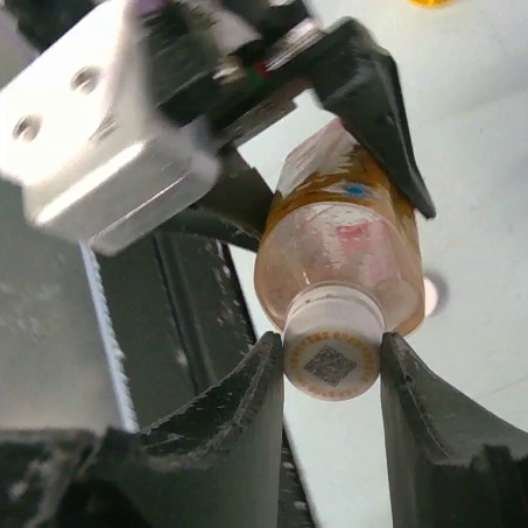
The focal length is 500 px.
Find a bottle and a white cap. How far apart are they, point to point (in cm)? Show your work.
Bottle: at (337, 273), depth ≈ 16.3 cm
White cap: at (333, 326), depth ≈ 13.8 cm
Gap in the image plane ≈ 1.5 cm
Depth gap = 16.3 - 13.8 = 2.5 cm
Straight-line distance = √(gap in the image plane² + depth gap²) = √(1.5² + 2.5²) = 2.9 cm
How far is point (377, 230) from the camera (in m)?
0.170
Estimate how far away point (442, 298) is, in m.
0.433
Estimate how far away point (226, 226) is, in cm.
21.2
